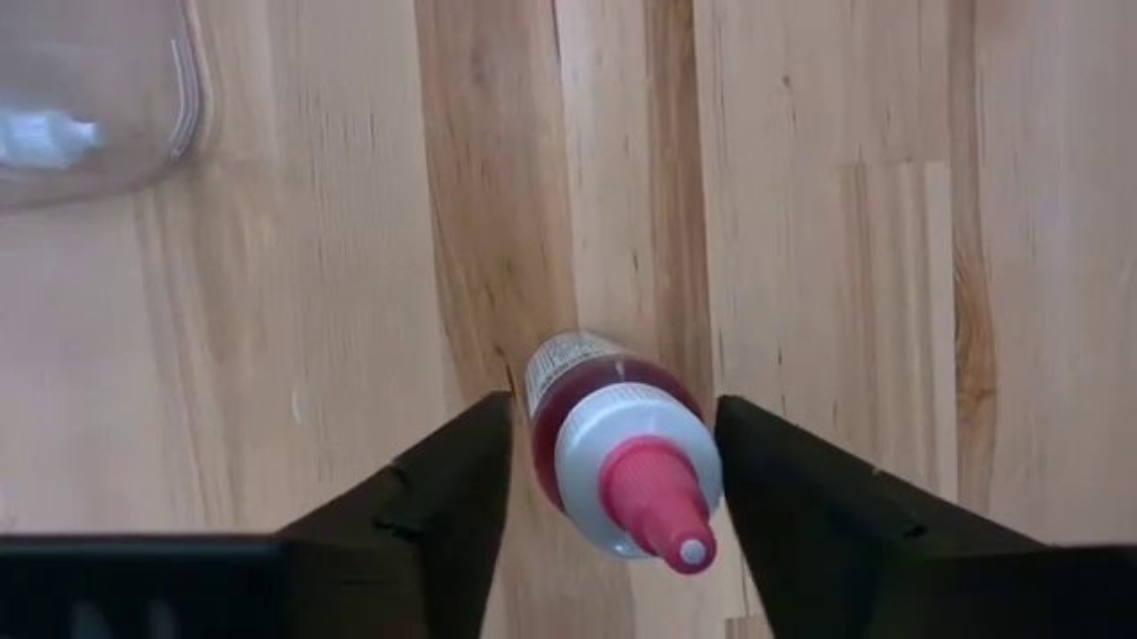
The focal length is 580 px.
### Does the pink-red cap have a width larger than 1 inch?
No.

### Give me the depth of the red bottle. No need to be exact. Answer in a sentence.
Its depth is about 3 inches.

